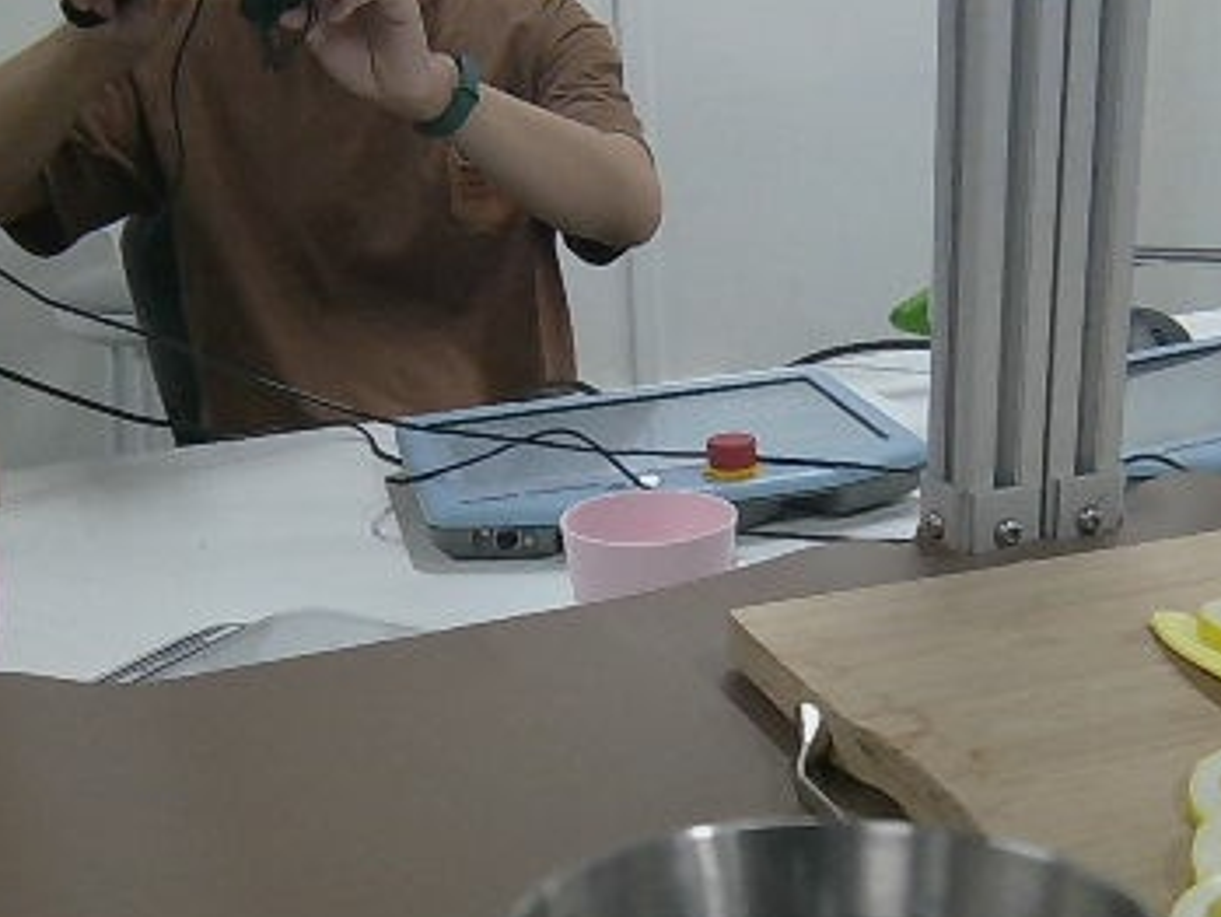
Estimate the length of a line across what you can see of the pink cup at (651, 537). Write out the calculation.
Real size ≈ 7.7 cm
Edges: (568, 554), (736, 520)
Size in the image = √((736 - 568)² + (554 - 520)²) = 171 px
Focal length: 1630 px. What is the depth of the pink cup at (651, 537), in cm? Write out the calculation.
Distance from the camera = focal length × real size / size in the image = 1630 × 7.7 / 171 = 73.4 cm
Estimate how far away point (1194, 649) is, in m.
0.432
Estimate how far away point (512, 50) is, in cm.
147.5
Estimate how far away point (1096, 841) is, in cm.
35.1
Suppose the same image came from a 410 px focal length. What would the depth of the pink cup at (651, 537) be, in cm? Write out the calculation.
Distance from the camera = focal length × real size / size in the image = 410 × 7.7 / 171 = 18.5 cm
